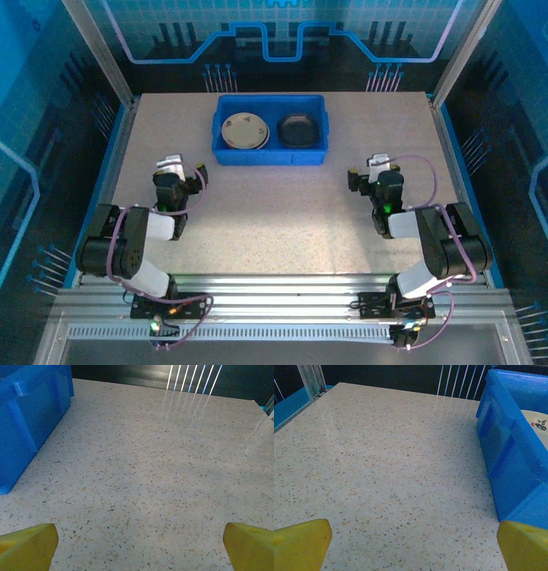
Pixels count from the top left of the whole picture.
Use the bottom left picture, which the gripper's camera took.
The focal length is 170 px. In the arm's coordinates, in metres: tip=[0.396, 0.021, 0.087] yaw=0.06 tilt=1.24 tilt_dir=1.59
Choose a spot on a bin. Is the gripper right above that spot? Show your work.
Bin: pixel (30, 412)
Where the gripper would land: (130, 569)
Error right in the image: about -0.123 m
Error up in the image: about 0.138 m
Image right, in the arm's axes = (cos(yaw), sin(yaw)) = (cos(0.06), sin(0.06)) = (0.998, 0.060)
Image up, in the arm's axes = (-sin(yaw), cos(yaw)) = (-0.060, 0.998)
Move = error right * image right + error up * image up = -0.123 * (0.998, 0.060) + 0.138 * (-0.060, 0.998) = (-0.131, 0.130) m
Goal = tip + move = (0.396, 0.021) + (-0.131, 0.130) = (0.265, 0.151) m
Length of the move = sqrt((-0.131)^2 + 0.130^2) = 0.185 m
Lined up (within 0.02 m)? 0.185 >= 0.02, so no
